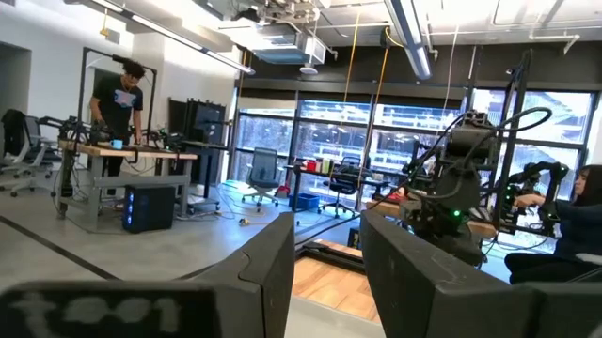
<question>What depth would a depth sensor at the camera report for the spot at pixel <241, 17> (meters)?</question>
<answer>4.33m</answer>
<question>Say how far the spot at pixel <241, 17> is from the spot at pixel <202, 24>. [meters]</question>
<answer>1.17m</answer>
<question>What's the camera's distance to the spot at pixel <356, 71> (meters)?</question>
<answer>5.34m</answer>
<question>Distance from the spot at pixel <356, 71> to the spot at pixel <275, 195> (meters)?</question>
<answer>2.68m</answer>
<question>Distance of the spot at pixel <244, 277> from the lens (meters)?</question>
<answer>0.06m</answer>
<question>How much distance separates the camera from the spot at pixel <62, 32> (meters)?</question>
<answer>4.48m</answer>
